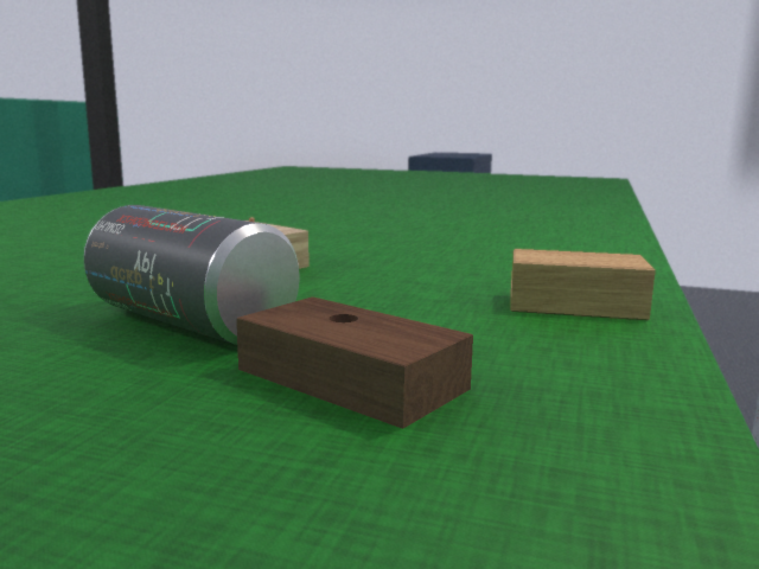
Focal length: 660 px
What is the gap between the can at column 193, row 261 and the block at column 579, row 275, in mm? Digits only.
138
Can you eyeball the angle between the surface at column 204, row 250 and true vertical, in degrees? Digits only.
40
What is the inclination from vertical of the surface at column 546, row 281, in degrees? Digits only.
0
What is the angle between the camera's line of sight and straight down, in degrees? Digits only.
76
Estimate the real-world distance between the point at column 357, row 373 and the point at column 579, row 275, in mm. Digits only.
200
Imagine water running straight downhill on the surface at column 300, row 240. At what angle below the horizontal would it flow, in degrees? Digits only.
90
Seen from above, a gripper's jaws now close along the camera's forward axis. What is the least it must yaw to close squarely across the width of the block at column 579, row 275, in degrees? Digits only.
11
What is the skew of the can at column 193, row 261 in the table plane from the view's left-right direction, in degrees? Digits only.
38
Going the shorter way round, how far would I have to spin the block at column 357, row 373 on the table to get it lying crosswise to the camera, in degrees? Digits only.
38
